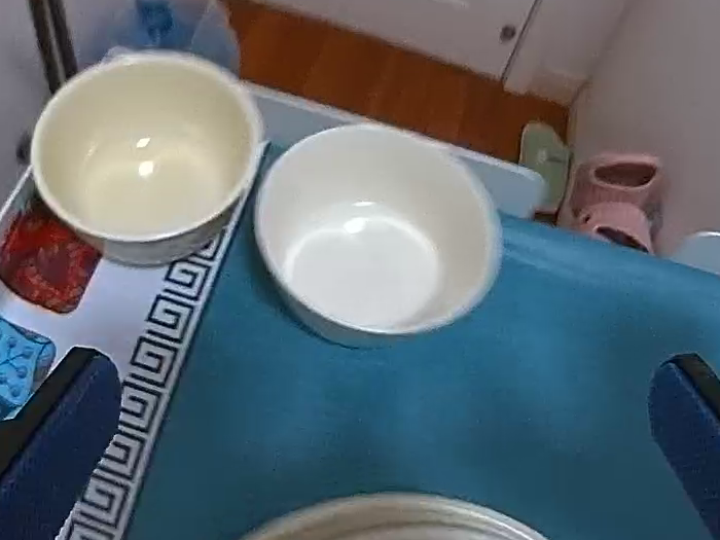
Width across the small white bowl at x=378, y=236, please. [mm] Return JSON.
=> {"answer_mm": 116}
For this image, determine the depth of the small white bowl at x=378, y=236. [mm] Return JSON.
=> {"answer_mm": 334}
